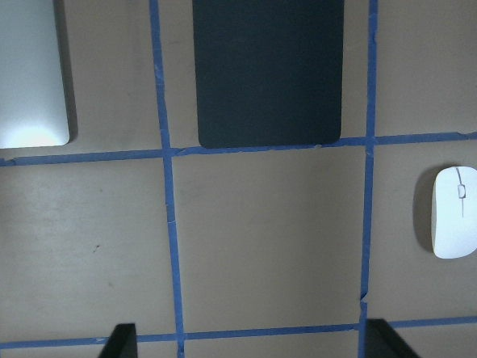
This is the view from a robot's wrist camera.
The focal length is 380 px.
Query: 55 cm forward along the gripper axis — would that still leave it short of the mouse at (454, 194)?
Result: No.
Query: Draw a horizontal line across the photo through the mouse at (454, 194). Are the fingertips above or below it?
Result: Below.
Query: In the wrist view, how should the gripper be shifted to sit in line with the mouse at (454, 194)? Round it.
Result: 26 cm right, 3 cm up.
